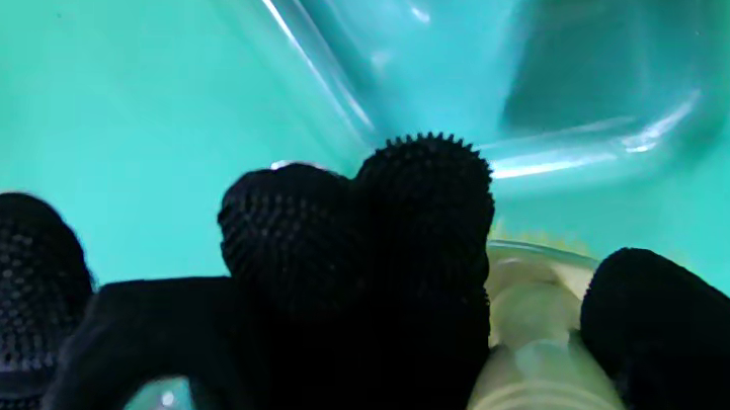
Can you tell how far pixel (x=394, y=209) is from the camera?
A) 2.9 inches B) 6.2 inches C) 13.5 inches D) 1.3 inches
A

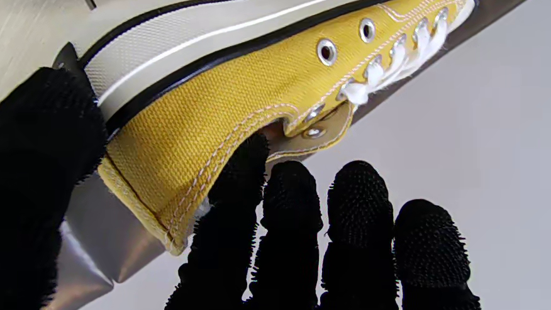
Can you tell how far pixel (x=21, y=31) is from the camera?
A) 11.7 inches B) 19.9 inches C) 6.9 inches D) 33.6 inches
A

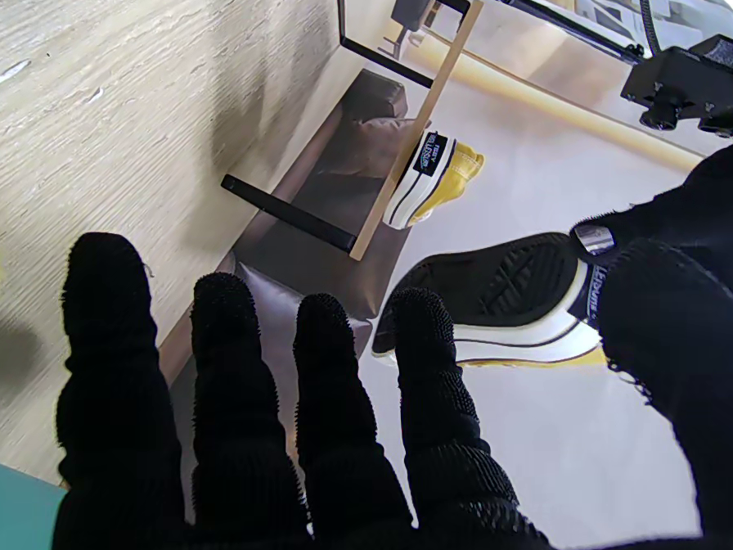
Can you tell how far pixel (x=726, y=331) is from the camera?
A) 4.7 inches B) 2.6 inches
B

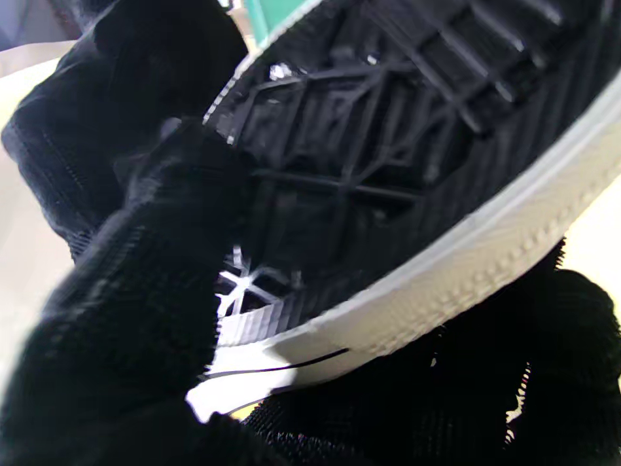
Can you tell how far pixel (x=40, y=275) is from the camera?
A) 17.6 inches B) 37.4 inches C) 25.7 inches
C

